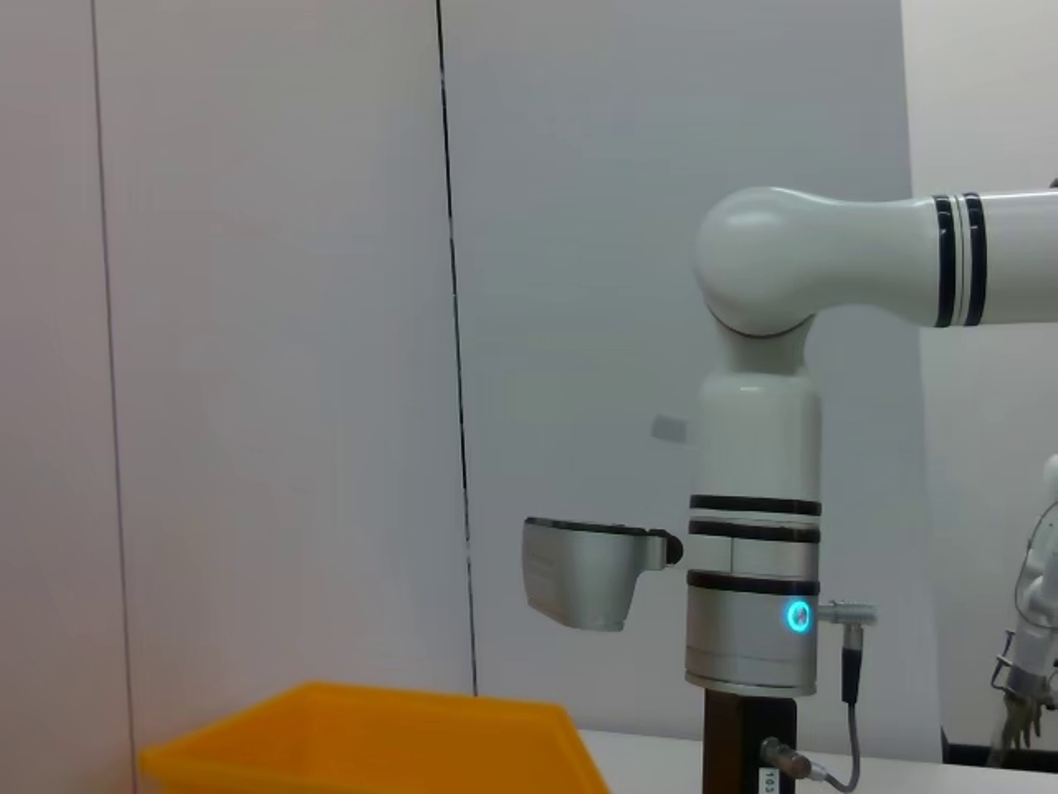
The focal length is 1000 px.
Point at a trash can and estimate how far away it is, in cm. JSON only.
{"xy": [381, 743], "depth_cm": 62.0}
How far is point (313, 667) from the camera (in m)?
0.738
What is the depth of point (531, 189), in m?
0.916
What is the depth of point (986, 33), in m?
2.313
